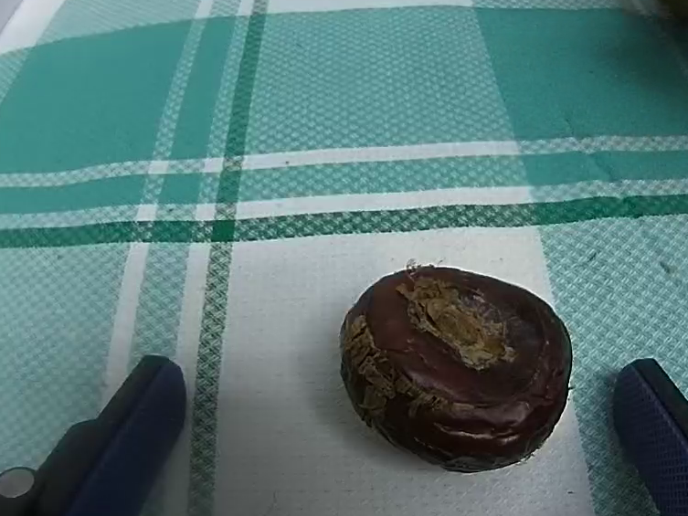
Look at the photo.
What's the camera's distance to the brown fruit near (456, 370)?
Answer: ~9.5 centimetres
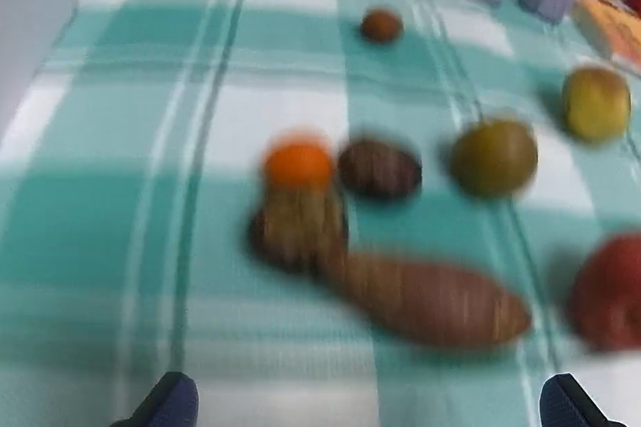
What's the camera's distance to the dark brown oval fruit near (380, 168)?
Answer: ~19.4 centimetres
